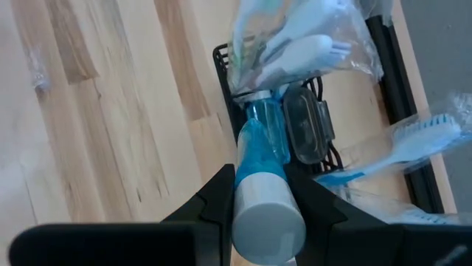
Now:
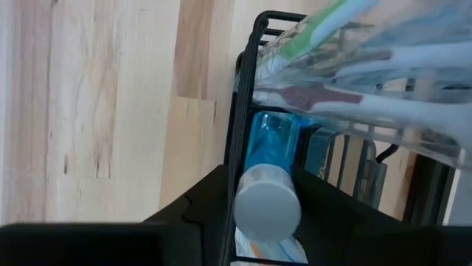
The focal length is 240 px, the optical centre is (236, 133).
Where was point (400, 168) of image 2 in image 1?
[372, 103]
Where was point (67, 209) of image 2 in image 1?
hidden
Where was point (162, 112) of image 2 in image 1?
[186, 136]
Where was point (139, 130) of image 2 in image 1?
[176, 153]
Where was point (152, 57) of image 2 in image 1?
[166, 103]
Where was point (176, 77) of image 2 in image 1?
[186, 109]
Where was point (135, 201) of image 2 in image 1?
hidden
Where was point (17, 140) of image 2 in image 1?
[105, 191]
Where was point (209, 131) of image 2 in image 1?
[221, 136]
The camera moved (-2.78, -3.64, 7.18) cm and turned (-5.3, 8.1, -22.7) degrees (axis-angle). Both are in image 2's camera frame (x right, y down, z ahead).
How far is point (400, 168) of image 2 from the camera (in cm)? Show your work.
In image 1: (372, 103)
Lens distortion: small
Corrected for the turn = (372, 103) rotated by (5.3, -8.1, 22.7) degrees = (337, 129)
Parallax in x = 337 − 400 = -63 px
Pixels from centre = 337 − 236 = 101 px
Depth = (focal length × move right − pixels from centre × move ahead) ÷ parallax = (240 × (-2.78) − 101 × 7.18) ÷ (-63) = (-667.2 − 725.18) ÷ (-63) = -1392.38 ÷ (-63) = 22.1 cm
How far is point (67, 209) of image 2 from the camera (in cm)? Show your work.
In image 1: hidden, so can't triangulate
Depth by eye ≈ 20.7 cm
